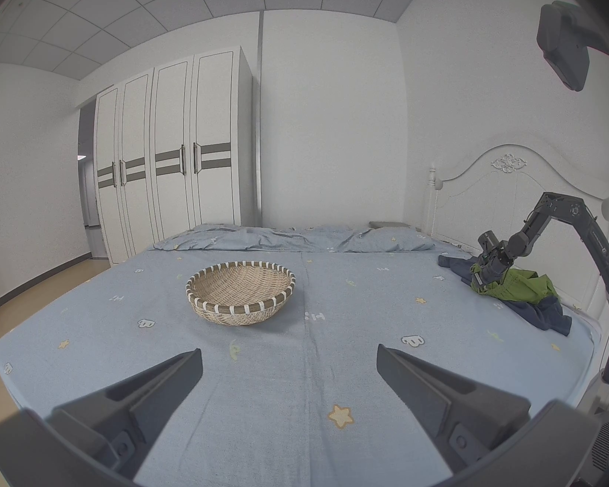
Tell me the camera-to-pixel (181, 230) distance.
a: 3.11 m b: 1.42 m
b
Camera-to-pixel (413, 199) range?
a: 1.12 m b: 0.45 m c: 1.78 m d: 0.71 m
c
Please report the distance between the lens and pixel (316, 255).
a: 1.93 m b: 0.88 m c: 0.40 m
b
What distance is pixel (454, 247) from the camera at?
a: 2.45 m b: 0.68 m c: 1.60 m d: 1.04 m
d
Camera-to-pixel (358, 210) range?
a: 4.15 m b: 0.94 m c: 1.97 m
c
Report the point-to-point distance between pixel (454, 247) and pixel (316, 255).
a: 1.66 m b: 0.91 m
b
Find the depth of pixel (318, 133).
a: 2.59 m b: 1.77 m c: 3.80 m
b
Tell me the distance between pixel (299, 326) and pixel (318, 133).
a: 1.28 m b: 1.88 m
b
